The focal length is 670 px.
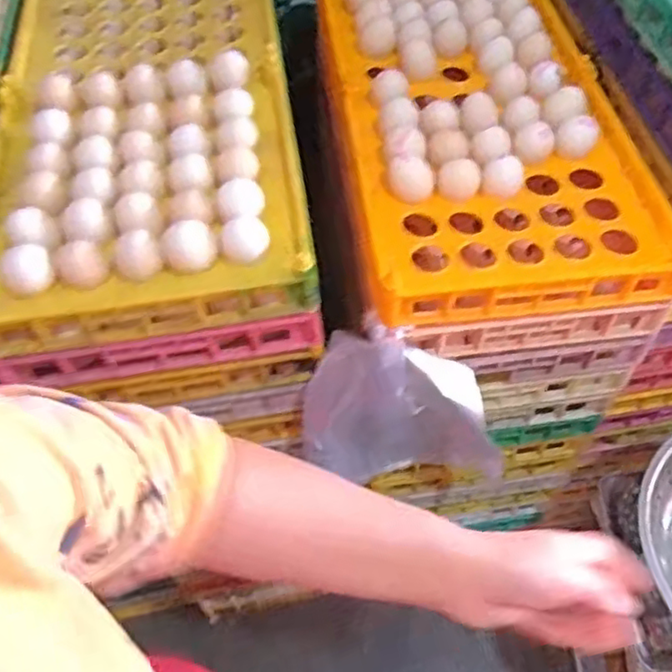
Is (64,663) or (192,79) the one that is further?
(192,79)

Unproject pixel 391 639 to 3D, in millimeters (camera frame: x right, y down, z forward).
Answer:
(99, 536, 1199)

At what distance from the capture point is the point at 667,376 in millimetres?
867

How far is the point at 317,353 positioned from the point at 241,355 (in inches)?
2.80

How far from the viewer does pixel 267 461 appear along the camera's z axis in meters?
0.44

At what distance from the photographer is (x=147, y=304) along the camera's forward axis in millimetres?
542

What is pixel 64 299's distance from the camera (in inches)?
21.85

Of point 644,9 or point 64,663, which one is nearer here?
point 64,663

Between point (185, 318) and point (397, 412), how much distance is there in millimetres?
231

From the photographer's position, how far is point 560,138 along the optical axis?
68.7cm

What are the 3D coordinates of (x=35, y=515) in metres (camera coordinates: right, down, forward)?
(-0.123, 0.074, 0.282)

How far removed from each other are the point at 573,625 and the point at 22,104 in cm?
67.5

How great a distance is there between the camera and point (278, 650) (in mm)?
1205

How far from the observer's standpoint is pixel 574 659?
112.7 centimetres

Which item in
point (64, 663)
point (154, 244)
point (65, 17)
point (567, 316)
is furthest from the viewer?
point (65, 17)

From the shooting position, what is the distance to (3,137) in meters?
0.67

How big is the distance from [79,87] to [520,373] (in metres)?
0.56

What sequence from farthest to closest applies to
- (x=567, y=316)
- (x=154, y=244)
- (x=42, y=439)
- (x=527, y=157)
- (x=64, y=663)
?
(x=527, y=157) → (x=567, y=316) → (x=154, y=244) → (x=42, y=439) → (x=64, y=663)

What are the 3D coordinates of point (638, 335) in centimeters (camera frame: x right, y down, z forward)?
(30.5, -0.1, 66.5)

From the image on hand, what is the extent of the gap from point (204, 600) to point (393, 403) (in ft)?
2.51

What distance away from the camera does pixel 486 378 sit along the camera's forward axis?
69.9cm

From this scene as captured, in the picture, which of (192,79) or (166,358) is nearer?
(166,358)

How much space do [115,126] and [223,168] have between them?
138mm
